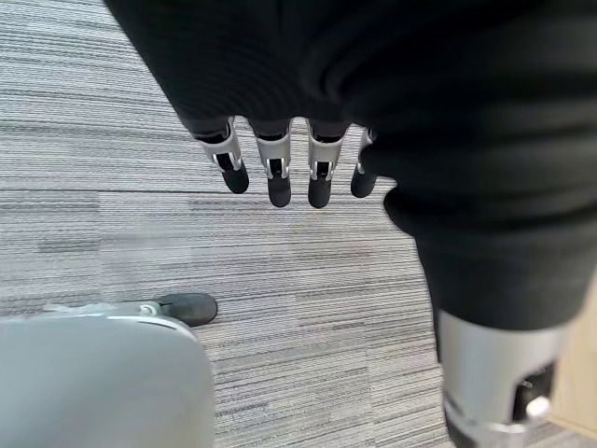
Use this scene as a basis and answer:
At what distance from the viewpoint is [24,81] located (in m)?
0.507

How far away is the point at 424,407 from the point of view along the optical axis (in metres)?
0.722

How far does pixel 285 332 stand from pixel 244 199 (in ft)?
0.951

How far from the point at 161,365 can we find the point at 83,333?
1.98 inches

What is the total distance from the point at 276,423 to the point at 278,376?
0.301ft

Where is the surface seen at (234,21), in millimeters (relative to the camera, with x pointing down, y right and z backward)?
(-42, -13, -56)

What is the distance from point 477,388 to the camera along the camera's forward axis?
68 mm

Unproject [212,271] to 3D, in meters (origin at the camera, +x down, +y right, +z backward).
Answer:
(0.059, -0.178, -0.568)

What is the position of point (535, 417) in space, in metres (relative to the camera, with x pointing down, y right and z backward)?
(0.040, 0.053, -0.066)

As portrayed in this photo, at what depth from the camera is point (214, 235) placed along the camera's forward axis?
1.884 ft

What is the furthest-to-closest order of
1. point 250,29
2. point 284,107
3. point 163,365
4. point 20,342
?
point 163,365, point 20,342, point 284,107, point 250,29

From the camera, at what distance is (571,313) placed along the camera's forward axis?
0.057 meters

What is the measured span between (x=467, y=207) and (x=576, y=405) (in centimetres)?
68.3

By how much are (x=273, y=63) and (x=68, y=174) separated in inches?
24.11

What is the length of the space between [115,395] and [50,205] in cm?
49.3

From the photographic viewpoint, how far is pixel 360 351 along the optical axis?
667mm

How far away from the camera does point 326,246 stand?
0.650 m

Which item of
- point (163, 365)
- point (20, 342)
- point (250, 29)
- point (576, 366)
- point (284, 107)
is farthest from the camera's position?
point (576, 366)

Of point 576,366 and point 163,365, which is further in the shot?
point 576,366

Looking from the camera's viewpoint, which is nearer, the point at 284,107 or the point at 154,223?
the point at 284,107

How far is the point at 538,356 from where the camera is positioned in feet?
0.198

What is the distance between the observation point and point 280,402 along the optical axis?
0.598 m

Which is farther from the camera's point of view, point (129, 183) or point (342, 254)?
point (342, 254)
